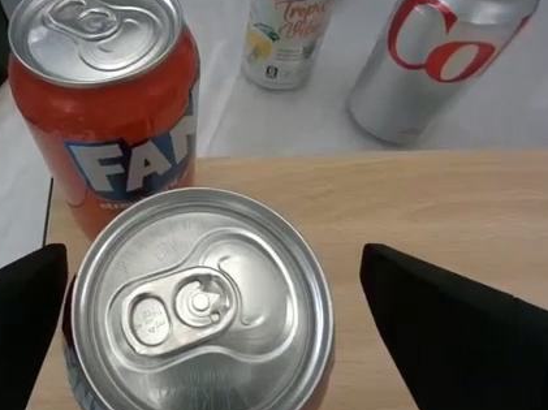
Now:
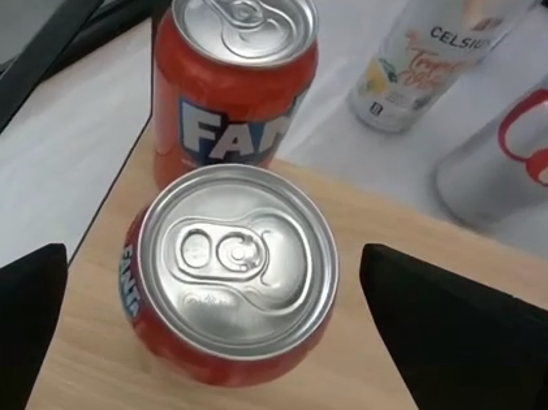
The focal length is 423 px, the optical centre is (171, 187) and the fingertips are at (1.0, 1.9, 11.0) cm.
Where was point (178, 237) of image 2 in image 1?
[123, 313]
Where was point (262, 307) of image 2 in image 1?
[257, 355]
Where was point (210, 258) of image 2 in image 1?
[171, 323]
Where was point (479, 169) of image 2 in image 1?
[386, 90]
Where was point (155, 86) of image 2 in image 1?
[36, 139]
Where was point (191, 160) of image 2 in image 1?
[111, 202]
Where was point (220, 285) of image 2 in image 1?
[196, 352]
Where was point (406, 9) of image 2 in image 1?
out of view
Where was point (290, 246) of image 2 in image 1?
[257, 263]
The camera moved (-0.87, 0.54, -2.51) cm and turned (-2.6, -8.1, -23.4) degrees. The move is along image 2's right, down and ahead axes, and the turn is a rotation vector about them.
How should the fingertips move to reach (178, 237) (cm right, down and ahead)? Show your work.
Match in image 1: (123, 313)
Lens distortion: small
Without the rotation = (123, 313) rotated by (2.6, 8.1, 23.4) degrees = (141, 275)
Disparity in y = 275 - 237 = 38 px
Pixels from centre = 275 - 187 = 88 px
Depth = (focal length × move down - pixels from centre × move ahead) / disparity = (423 × 0.54 - 88 × (-2.51)) / 38 = (228.42 - (-220.88)) / 38 = 449.3 / 38 = 11.8 cm
Right of the camera = (x - centre x) × depth / focal length = (178 - 171) × 11.8 / 423 = 0.2 cm
Down from the camera = (y - centre y) × depth / focal length = (237 - 187) × 11.8 / 423 = 1.4 cm
From the fingertips = (right, down, depth) - fingertips = (0.2, 1.4, 11.8) - (1.0, 1.9, 11.0) = (-0.8, -0.5, 0.8) cm
Is that point where the fingertips would close? maybe
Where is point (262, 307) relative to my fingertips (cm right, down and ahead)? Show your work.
Match in image 1: (257, 355)
Lens distortion: small
Without the rotation = (257, 355) rotated by (2.6, 8.1, 23.4) degrees = (246, 370)
Disparity in y = 370 - 307 = 63 px
Pixels from centre = 370 - 187 = 183 px
Depth = (focal length × move down - pixels from centre × move ahead) / disparity = (423 × 0.54 - 183 × (-2.51)) / 63 = (228.42 - (-459.33)) / 63 = 687.75 / 63 = 10.9 cm
Right of the camera = (x - centre x) × depth / focal length = (262 - 171) × 10.9 / 423 = 2.3 cm
Down from the camera = (y - centre y) × depth / focal length = (307 - 187) × 10.9 / 423 = 3.1 cm
From the fingertips = (right, down, depth) - fingertips = (2.3, 3.1, 10.9) - (1.0, 1.9, 11.0) = (1.3, 1.2, -0.1) cm
Is that point where the fingertips would close? maybe
